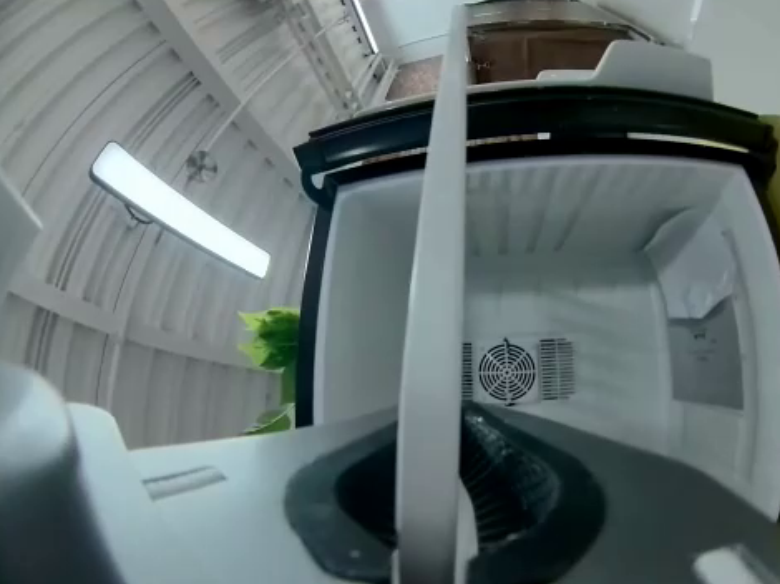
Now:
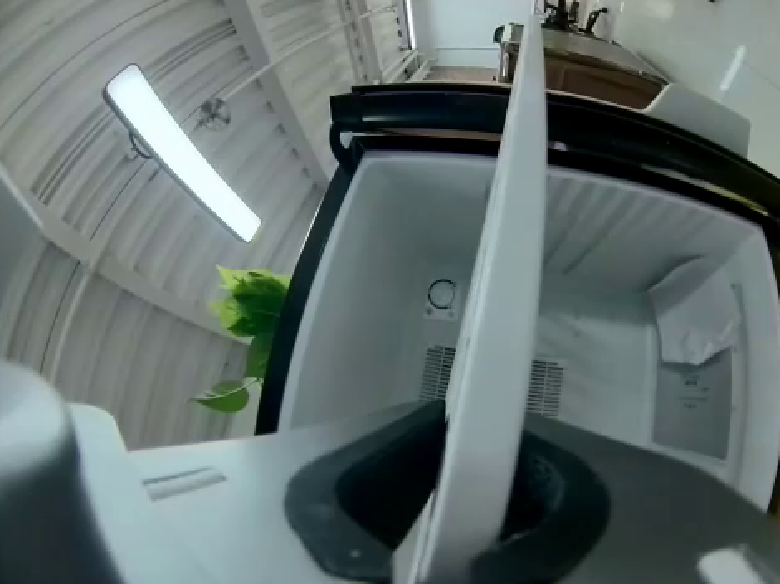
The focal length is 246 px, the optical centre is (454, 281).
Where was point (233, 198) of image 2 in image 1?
[238, 240]
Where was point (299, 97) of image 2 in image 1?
[277, 128]
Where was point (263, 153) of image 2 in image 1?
[256, 190]
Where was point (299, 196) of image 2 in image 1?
[301, 222]
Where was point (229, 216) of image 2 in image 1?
[239, 258]
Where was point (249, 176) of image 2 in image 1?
[249, 215]
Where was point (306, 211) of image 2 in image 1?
[310, 235]
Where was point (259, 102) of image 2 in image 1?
[240, 143]
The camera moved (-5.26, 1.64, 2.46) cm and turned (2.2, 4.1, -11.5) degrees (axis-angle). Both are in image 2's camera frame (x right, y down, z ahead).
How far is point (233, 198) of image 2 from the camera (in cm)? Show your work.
In image 1: (238, 240)
Lens distortion: too large to triangulate
Depth ≈ 123.8 cm
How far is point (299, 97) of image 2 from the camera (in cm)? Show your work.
In image 1: (277, 128)
Lens distortion: too large to triangulate
Depth ≈ 198.5 cm
